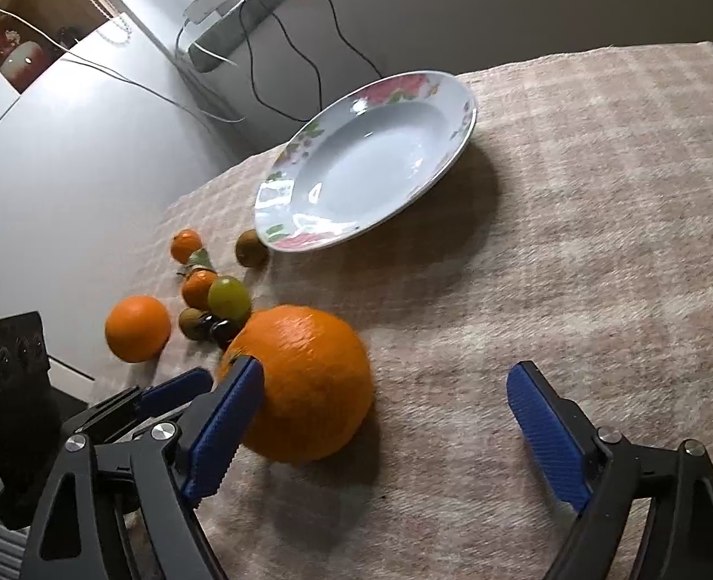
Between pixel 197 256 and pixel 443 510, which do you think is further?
pixel 197 256

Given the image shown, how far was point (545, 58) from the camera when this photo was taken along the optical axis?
215 mm

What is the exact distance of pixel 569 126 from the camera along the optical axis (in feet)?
0.563

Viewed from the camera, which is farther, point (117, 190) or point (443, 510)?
point (117, 190)

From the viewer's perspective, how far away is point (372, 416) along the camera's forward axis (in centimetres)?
15.7

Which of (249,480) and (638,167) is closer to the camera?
(638,167)

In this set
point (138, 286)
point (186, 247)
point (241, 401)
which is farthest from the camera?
point (138, 286)

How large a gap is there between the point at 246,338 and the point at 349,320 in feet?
0.226

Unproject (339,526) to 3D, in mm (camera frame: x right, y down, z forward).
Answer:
(-10, 113, 135)

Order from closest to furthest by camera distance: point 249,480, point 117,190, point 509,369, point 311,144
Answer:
point 509,369 < point 249,480 < point 311,144 < point 117,190

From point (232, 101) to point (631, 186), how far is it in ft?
2.495

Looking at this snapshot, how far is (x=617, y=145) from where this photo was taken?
14.6 centimetres

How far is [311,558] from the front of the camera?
0.132 meters

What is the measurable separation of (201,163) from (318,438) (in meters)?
0.694

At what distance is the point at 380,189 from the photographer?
229 millimetres

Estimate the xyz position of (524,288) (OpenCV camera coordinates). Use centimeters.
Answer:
(7.9, 0.0, 14.7)

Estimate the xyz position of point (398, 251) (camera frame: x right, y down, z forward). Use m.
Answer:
(0.025, -0.023, 0.202)

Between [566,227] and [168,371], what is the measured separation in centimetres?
32.7

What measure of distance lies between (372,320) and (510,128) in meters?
0.160

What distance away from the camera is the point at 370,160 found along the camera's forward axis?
25.2 cm

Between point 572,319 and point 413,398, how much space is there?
0.262ft

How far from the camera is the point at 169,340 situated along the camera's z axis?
30.8 cm

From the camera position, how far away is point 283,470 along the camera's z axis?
0.167m
